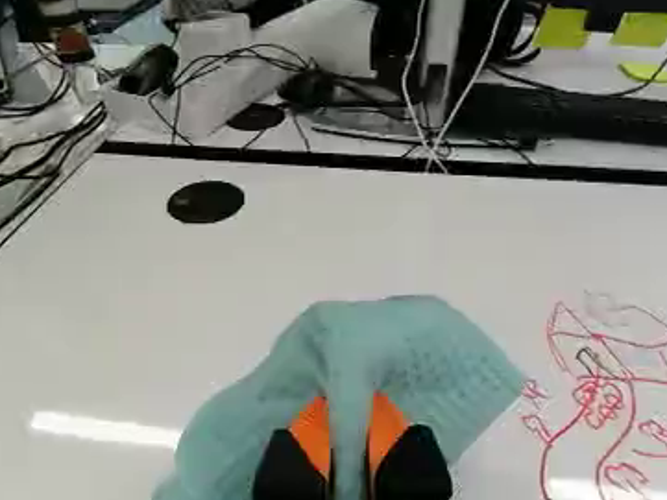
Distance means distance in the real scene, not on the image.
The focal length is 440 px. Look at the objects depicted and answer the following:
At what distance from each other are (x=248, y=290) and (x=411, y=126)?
0.358m

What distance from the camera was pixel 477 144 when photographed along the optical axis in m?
0.623

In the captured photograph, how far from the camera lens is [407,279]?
425 millimetres

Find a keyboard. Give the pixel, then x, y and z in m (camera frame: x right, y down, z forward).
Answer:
(618,119), at (0.376, -0.170, 0.617)

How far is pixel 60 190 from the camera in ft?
1.731

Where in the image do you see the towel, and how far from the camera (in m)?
[431,360], 0.194 m

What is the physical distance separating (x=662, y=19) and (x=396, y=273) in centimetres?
53.1

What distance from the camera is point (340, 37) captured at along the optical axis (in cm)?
71.9

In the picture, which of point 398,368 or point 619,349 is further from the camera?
point 619,349

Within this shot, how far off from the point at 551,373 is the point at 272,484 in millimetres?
296

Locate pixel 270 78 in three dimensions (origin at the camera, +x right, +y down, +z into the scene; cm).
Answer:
(-9.3, -24.7, 72.0)

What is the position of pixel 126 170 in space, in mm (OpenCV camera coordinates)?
(-251, -92, 571)

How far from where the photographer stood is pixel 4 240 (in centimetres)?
54.1

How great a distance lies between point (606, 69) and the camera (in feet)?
2.764

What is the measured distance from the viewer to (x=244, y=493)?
155 mm

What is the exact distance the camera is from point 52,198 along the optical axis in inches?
20.27

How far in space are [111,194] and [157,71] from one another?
0.736 feet

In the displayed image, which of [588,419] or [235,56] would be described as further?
[235,56]

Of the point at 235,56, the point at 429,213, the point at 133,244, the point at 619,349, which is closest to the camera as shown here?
the point at 619,349
